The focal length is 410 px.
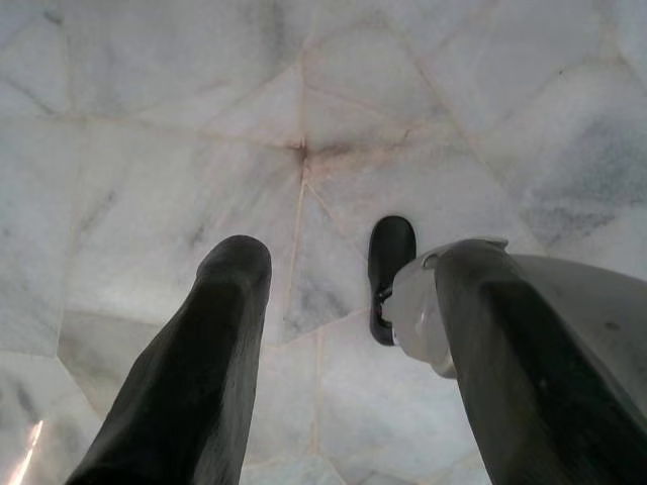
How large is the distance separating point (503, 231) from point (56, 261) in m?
0.704

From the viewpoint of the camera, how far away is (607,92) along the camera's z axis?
593mm

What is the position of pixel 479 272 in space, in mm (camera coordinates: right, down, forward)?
(30, 5, 80)

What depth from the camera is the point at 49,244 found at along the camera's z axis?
2.125 feet

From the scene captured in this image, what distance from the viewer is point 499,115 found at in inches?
23.63

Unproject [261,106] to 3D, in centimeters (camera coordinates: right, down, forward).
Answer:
(-10.0, -21.1, 61.8)

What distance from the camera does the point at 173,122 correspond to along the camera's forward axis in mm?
626

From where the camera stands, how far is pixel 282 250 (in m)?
0.628

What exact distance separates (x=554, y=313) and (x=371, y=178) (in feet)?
1.833

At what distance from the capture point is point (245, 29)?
0.611m

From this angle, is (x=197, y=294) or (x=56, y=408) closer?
(x=197, y=294)

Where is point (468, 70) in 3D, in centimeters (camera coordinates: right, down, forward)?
(20.9, -25.9, 59.8)

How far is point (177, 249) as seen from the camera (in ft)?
2.093

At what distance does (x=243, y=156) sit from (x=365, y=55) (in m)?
0.238

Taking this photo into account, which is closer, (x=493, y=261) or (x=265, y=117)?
(x=493, y=261)

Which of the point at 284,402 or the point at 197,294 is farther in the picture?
the point at 284,402

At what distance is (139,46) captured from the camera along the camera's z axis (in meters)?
0.621

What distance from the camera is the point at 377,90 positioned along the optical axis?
60.7cm

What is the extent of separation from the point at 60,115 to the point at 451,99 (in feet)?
1.994

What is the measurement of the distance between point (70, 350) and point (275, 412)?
34.8cm

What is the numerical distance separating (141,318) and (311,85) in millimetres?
451
